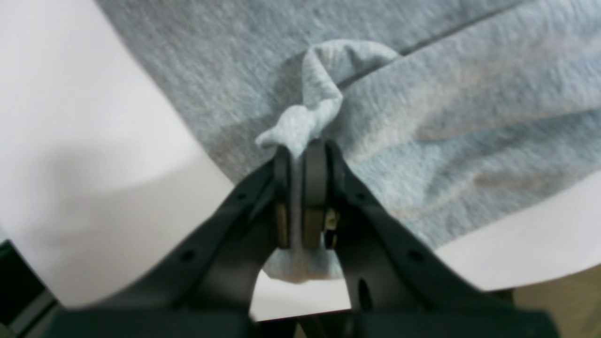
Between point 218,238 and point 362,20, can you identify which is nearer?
point 218,238

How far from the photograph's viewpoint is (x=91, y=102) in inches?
6.36

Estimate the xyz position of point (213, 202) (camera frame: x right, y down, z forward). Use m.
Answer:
(-0.062, 0.021, 0.173)

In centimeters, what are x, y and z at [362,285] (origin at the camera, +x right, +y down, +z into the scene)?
(1.8, 3.7, 8.2)

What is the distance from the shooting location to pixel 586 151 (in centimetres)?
11.0

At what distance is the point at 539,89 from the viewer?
10.5 centimetres

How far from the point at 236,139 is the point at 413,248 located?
117 mm

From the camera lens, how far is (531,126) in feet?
0.373

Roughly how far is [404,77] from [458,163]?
5.1cm

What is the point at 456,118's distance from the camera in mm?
118

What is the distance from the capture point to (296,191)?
9.9 centimetres

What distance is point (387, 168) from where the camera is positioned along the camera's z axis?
13.1 cm

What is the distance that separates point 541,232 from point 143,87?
24.0 cm

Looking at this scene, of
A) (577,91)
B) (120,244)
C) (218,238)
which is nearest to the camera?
(218,238)

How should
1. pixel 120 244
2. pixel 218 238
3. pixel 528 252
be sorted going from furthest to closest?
pixel 120 244
pixel 528 252
pixel 218 238

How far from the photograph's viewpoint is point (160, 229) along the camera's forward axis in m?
0.198

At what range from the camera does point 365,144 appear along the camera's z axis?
12.5 cm

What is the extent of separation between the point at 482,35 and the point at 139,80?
6.91 inches

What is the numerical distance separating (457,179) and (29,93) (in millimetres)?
273

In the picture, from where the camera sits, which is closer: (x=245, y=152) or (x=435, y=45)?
(x=435, y=45)

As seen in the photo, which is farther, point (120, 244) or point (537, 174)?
point (120, 244)

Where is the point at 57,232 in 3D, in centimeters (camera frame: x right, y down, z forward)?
(-22.9, 5.6, 23.3)

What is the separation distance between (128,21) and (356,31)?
121 mm
